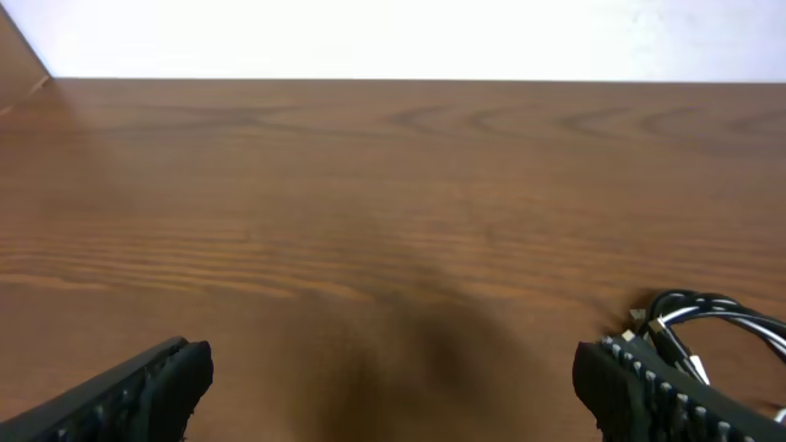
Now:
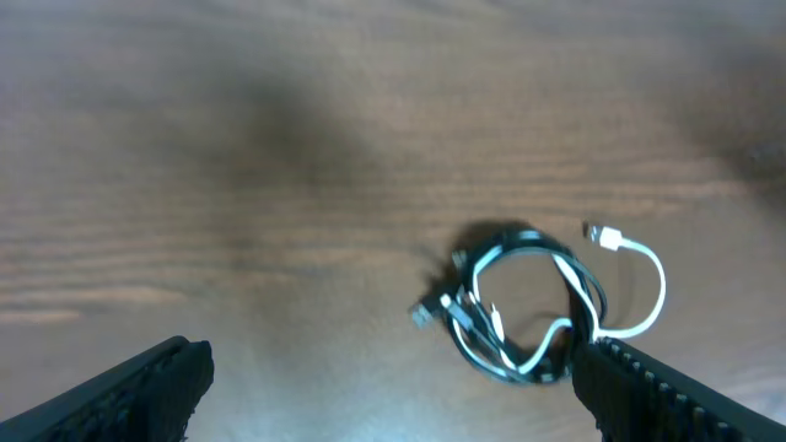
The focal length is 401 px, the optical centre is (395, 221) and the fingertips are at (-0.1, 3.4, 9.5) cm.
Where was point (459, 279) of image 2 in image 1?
[641, 328]
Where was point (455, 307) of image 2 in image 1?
[639, 342]
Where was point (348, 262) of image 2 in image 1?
[519, 299]
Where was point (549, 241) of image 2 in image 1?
[752, 312]
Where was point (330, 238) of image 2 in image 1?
[503, 278]
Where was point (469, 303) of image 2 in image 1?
[660, 341]
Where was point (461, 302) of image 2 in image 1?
[647, 340]
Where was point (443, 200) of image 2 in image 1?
[616, 266]
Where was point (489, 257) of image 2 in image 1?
[681, 311]
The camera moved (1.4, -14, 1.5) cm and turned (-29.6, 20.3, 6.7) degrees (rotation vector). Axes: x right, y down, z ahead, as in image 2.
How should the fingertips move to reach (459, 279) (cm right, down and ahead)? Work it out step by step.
Same point in image 1: (641, 328)
Lens distortion: small
Without the rotation = (641, 328) rotated by (29.6, -20.3, -6.7) degrees = (472, 96)
Shift in y = 96 - 279 = -183 px
Pixels from centre = 96 - 221 = -125 px
Depth = (focal length * move down - pixels from centre * move ahead) / shift = (401 * (-14) - (-125) * 1.5) / (-183) = (-5614 - (-187.5)) / (-183) = -5426.5 / (-183) = 29.7 cm
Right of the camera = (x - centre x) * depth / focal length = (459 - 395) * 29.7 / 401 = 4.7 cm
Down from the camera = (y - centre y) * depth / focal length = (279 - 221) * 29.7 / 401 = 4.3 cm
From the fingertips = (right, down, depth) - fingertips = (4.7, 4.3, 29.7) - (-0.1, 3.4, 9.5) = (4.8, 0.9, 20.2) cm
If I closed now, would that point be between the fingertips? no
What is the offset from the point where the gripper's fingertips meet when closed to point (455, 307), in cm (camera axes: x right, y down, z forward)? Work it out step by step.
Same point in image 1: (639, 342)
Lens distortion: small
Without the rotation = (639, 342) rotated by (29.6, -20.3, -6.7) degrees = (470, 108)
Shift in y = 108 - 307 = -199 px
Pixels from centre = 108 - 221 = -113 px
Depth = (focal length * move down - pixels from centre * move ahead) / shift = (401 * (-14) - (-113) * 1.5) / (-199) = (-5614 - (-169.5)) / (-199) = -5444.5 / (-199) = 27.4 cm
Right of the camera = (x - centre x) * depth / focal length = (455 - 395) * 27.4 / 401 = 4.1 cm
Down from the camera = (y - centre y) * depth / focal length = (307 - 221) * 27.4 / 401 = 5.9 cm
From the fingertips = (right, down, depth) - fingertips = (4.1, 5.9, 27.4) - (-0.1, 3.4, 9.5) = (4.2, 2.5, 17.9) cm
If I closed now, would that point be between the fingertips? no
